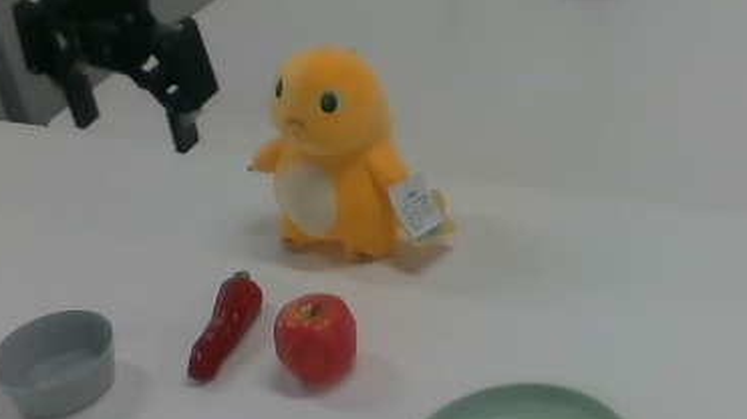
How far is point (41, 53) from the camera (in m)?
0.89
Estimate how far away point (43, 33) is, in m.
0.88
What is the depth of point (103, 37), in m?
0.85
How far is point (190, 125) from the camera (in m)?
0.88
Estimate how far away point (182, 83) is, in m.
0.84
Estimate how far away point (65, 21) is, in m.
0.81
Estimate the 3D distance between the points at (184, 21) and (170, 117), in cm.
7.5
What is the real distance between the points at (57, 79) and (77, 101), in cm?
2.3
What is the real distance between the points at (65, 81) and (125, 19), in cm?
9.5
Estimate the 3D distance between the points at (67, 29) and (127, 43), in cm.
5.3
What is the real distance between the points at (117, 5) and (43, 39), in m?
0.10
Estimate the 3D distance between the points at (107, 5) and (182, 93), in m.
0.08
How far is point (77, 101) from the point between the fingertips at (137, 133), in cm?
5.0
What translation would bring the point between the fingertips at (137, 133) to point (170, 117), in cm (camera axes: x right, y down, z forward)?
3.3, -0.8, -4.6
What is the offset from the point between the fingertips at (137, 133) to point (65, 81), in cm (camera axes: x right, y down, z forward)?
-4.9, -3.7, -1.9
